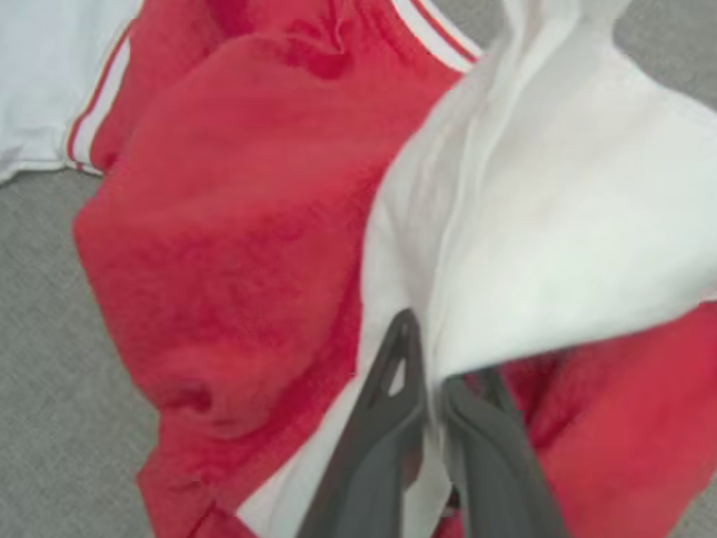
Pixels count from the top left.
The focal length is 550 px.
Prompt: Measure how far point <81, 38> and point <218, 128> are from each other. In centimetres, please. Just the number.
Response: 10.0

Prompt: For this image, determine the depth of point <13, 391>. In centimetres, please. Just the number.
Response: 18.6

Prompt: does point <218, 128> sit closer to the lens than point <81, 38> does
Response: Yes

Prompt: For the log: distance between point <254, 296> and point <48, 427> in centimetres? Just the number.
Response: 8.7

